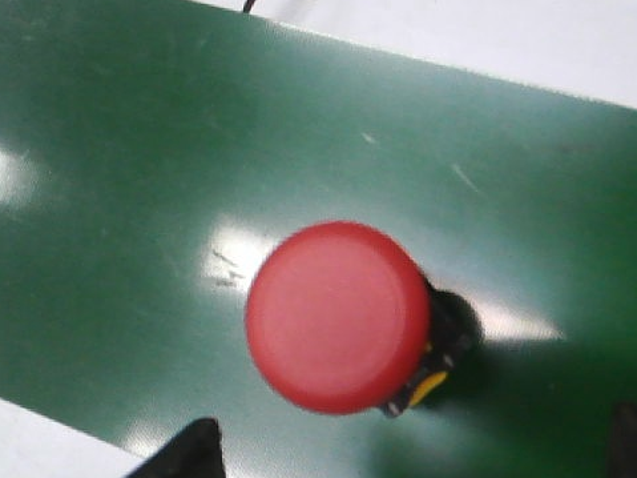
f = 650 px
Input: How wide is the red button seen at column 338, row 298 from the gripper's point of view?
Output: 0.031 meters
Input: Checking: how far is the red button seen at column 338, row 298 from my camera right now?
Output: 0.106 meters
